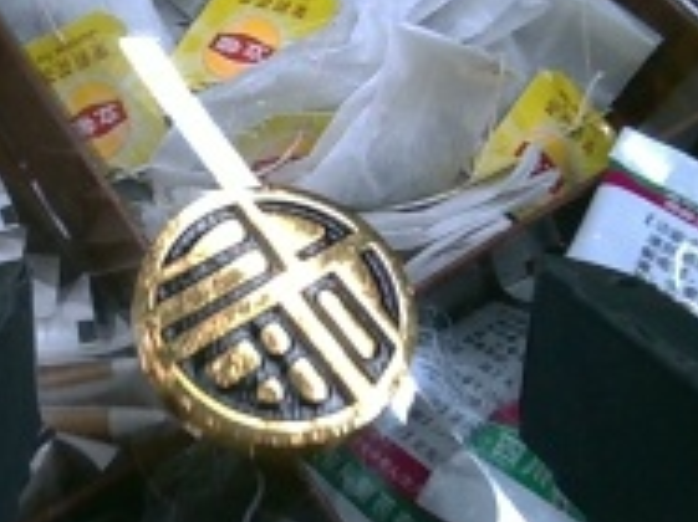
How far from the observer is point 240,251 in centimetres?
9.6

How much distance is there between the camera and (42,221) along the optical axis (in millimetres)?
147

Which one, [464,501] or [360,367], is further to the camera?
[464,501]

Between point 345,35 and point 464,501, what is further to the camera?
point 345,35

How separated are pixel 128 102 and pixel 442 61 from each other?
0.062 meters

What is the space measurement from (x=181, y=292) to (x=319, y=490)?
0.040 meters

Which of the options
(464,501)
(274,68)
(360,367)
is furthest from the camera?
(274,68)

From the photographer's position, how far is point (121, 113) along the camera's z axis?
0.160 meters

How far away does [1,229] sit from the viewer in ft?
0.441

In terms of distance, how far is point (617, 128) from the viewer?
0.649 ft

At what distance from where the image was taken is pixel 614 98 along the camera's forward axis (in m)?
0.194

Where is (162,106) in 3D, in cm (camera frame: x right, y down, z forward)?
(-3.8, -3.1, 15.9)

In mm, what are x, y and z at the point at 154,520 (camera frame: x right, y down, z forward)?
(-27, 36, 110)

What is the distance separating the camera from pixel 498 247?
0.483 feet

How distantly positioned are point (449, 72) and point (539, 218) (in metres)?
0.035

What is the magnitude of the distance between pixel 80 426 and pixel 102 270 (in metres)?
0.035

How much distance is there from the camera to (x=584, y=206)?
155 millimetres

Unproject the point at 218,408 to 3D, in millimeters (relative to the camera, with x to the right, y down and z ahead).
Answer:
(-14, 16, 87)

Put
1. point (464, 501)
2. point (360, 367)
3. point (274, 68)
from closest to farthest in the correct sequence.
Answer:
point (360, 367) < point (464, 501) < point (274, 68)

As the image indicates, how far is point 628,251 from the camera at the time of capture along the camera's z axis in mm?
144

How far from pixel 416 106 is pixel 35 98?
72 millimetres

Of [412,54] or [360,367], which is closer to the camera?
[360,367]
